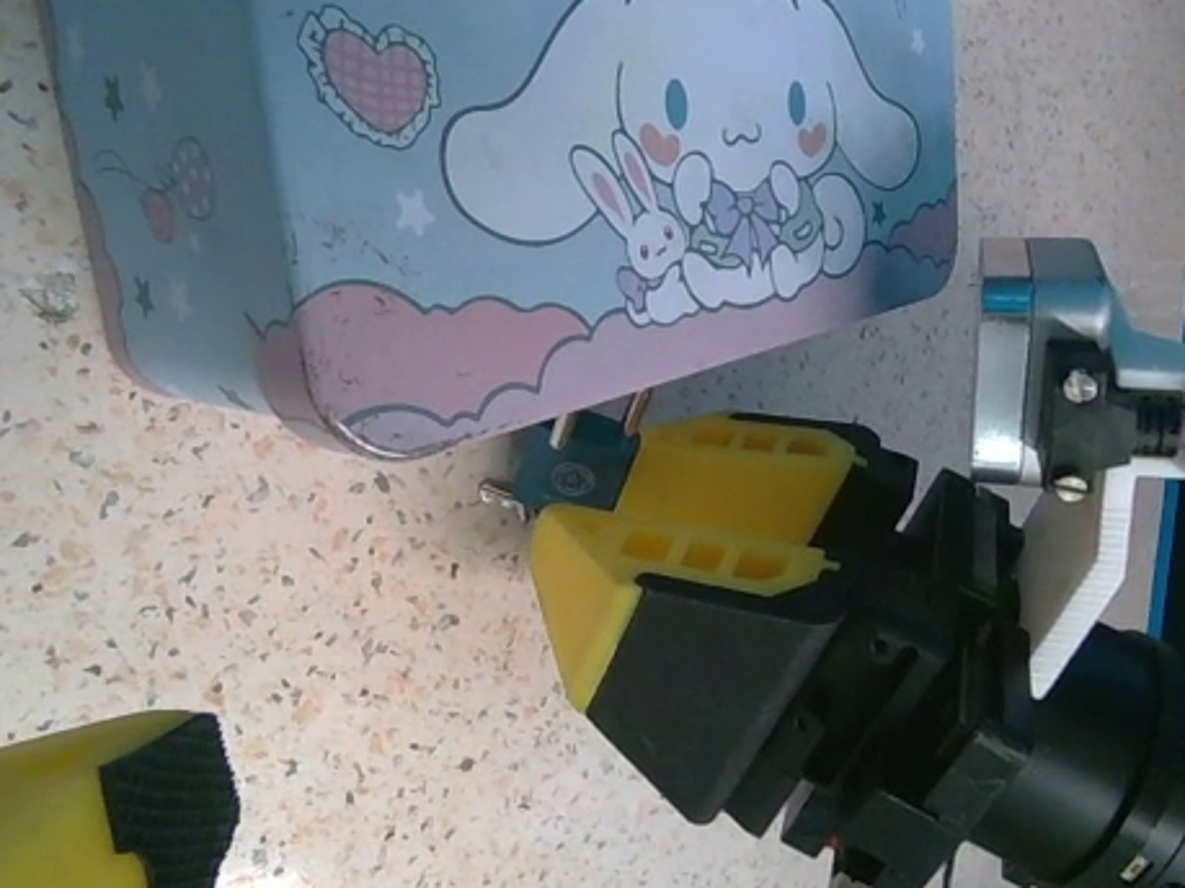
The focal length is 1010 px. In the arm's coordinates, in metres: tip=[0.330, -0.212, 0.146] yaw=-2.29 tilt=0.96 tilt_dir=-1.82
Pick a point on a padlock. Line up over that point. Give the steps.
Padlock: at (566, 473)
Going straight down, the gripper lands at: (125, 549)
Offset right in the picture ~ 0.088 m
Offset up in the picture ~ 0.004 m
Picture right, in the arm's axes = (cos(yaw), sin(yaw)) = (cos(-2.29), sin(-2.29)) = (-0.659, -0.752)
Picture up, in the arm's axes = (-sin(yaw), cos(yaw)) = (0.752, -0.659)
Move = offset right * picture right + offset up * picture up = 0.088 * (-0.659, -0.752) + 0.004 * (0.752, -0.659) = (-0.055, -0.069) m
Goal = tip + move = (0.330, -0.212) + (-0.055, -0.069) = (0.275, -0.281) m
Length of the move = sqrt((-0.055)**2 + (-0.069)**2) = 0.088 m
Lined up already (within 0.02 m)? 0.088 >= 0.02, so no
